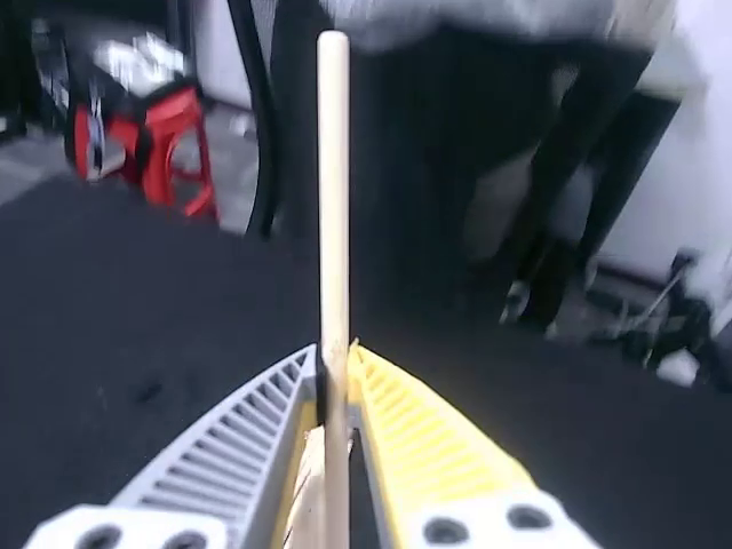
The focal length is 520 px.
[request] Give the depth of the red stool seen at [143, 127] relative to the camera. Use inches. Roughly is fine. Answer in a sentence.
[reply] In camera coordinates, the red stool seen at [143, 127] has a depth of 58 inches.
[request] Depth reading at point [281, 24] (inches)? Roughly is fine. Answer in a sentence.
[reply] Point [281, 24] is at a depth of 23 inches.
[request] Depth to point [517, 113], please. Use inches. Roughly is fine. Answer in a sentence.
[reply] The depth at point [517, 113] is 22 inches.
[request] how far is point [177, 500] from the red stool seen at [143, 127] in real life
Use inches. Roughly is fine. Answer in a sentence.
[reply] The segment joining the red stool seen at [143, 127] and point [177, 500] has a length of 62 inches.
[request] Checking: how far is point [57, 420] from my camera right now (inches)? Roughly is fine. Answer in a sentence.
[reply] From the lens, point [57, 420] is about 14 inches away.
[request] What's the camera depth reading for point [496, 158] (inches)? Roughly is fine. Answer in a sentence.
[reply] The range from the camera to point [496, 158] is 24 inches.
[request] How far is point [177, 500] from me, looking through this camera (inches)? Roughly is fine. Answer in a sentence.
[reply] From the lens, point [177, 500] is about 3 inches away.
